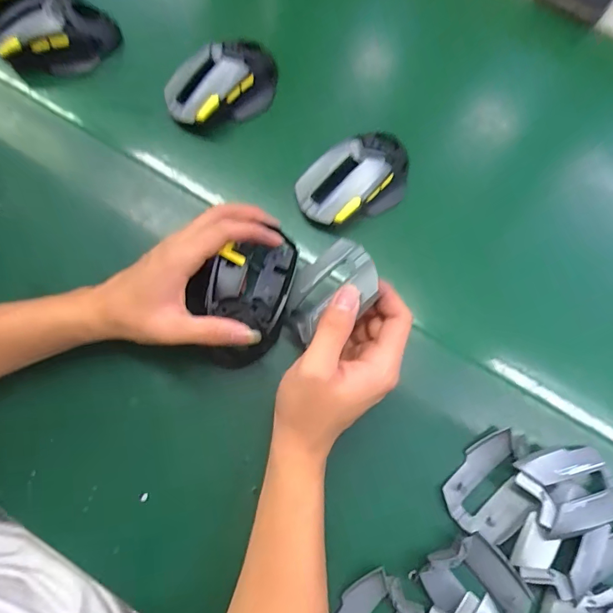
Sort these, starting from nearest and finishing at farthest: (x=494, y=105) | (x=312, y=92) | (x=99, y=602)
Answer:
(x=99, y=602) < (x=312, y=92) < (x=494, y=105)

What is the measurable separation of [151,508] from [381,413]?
0.198 meters

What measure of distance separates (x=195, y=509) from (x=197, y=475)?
0.025 metres

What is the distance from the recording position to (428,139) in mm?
1174

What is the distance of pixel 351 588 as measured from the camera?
1.012 feet

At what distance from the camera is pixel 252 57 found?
15.90 inches

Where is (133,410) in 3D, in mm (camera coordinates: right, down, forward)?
(-142, 85, 337)

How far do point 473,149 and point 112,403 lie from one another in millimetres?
1158

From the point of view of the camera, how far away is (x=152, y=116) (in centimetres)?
40.2

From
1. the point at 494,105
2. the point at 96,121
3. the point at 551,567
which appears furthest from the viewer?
the point at 494,105

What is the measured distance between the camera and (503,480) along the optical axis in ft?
1.071

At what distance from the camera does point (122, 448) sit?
1.093 ft

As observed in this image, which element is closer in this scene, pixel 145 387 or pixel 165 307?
pixel 165 307

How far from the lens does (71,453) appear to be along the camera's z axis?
332mm

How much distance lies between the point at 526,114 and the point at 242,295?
1001 mm

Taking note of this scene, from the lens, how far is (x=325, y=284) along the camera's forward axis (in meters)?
0.300

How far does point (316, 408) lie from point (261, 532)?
0.326 ft

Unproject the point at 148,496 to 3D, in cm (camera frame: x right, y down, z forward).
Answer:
(-12.6, 15.1, 32.6)

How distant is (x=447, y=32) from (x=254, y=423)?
82.9cm

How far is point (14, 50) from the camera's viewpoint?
0.390 meters

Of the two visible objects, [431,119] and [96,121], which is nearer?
[96,121]

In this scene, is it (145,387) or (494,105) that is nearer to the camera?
(145,387)

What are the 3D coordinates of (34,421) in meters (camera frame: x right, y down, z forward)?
(-0.220, 0.093, 0.333)
